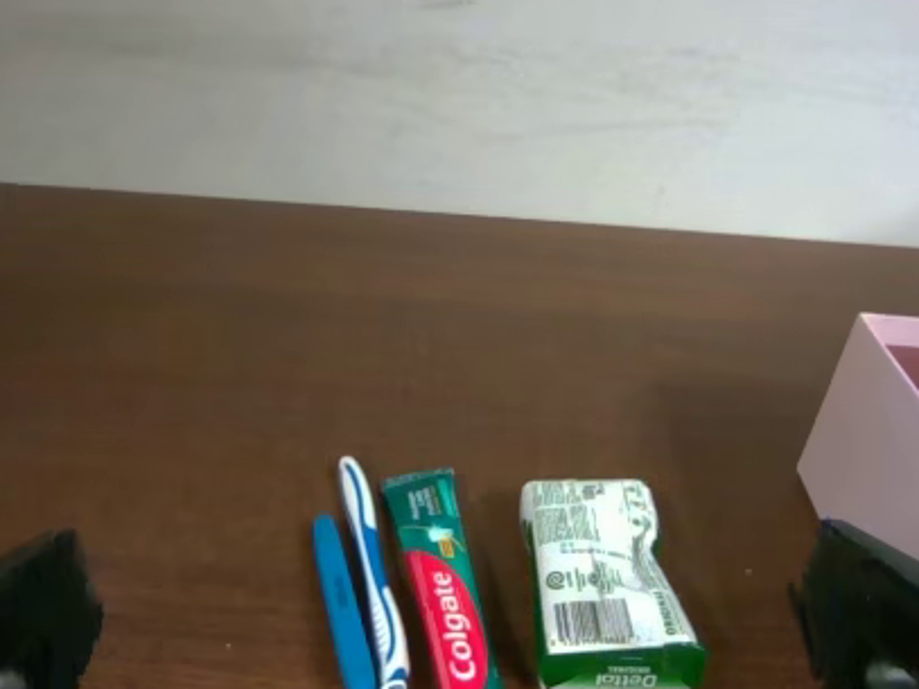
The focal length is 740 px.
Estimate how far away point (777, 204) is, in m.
0.615
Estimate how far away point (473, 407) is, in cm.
40.0
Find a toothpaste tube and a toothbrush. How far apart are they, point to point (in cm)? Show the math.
Toothpaste tube: at (418, 493), depth ≈ 32.8 cm
Toothbrush: at (394, 663), depth ≈ 25.2 cm
Gap across the image ≈ 3.9 cm
Depth gap = 32.8 − 25.2 = 7.6 cm
Straight-line distance = √(gap across the image² + depth gap²) = √(3.9² + 7.6²) = 8.5 cm
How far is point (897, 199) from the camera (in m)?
0.606
